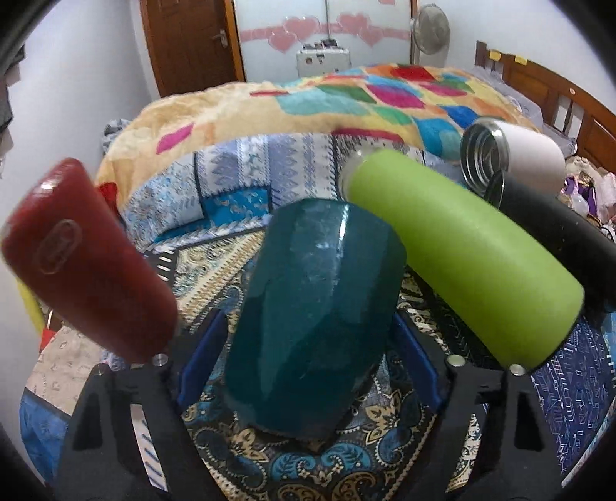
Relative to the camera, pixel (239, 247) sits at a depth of 18 cm.
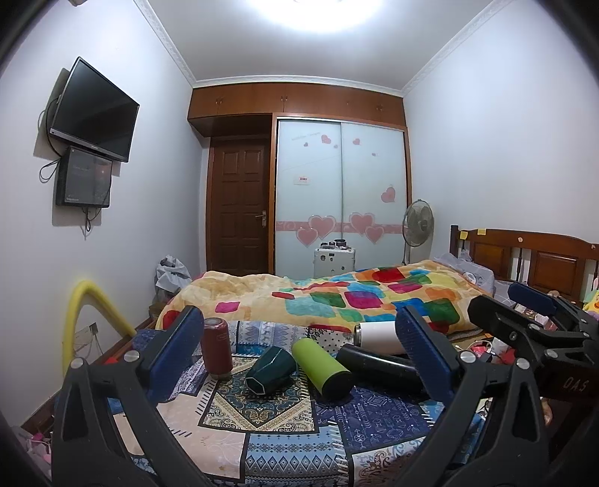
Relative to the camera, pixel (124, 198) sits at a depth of 124 cm.
